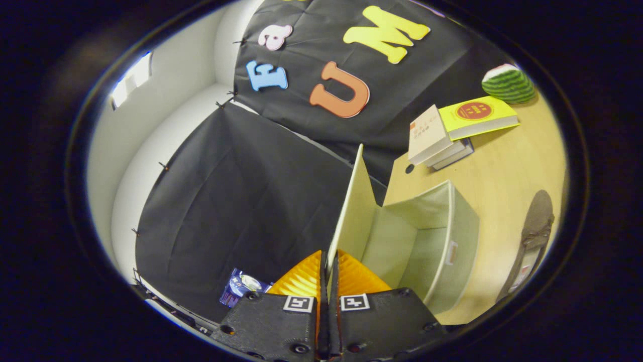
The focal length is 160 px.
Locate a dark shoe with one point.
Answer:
(535, 226)

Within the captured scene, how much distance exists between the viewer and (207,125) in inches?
37.22

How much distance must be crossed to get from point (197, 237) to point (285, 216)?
0.667 meters

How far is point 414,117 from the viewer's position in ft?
1.986

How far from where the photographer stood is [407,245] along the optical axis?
0.371m

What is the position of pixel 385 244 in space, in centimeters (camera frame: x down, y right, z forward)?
(14.7, 12.8, 33.4)

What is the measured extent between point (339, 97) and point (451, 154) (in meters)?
0.596

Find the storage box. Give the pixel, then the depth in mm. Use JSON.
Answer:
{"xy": [427, 241], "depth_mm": 354}

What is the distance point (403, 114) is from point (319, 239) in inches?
37.29

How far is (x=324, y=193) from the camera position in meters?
1.038

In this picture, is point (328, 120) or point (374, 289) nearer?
point (374, 289)

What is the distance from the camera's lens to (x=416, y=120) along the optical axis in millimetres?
575

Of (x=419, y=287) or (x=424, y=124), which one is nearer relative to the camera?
(x=419, y=287)

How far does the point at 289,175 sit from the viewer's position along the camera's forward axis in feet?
3.334

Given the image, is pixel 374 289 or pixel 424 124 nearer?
pixel 374 289

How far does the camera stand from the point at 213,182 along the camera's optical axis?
91.0 centimetres

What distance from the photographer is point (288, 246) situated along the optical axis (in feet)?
3.243

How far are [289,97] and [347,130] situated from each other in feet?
1.400

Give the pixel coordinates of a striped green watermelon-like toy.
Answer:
(508, 83)

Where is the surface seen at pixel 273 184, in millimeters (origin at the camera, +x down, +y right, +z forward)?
(-22, -345, 1004)

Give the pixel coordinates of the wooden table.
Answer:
[502,171]
